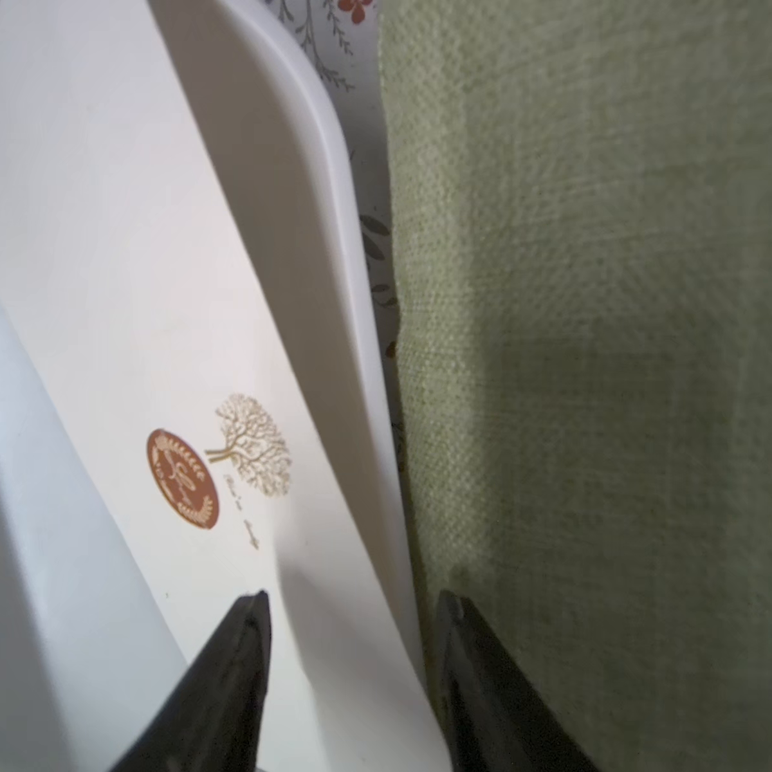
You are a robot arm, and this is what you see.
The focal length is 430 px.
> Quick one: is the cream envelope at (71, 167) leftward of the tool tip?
Yes
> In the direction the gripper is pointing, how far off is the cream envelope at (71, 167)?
0.049 m
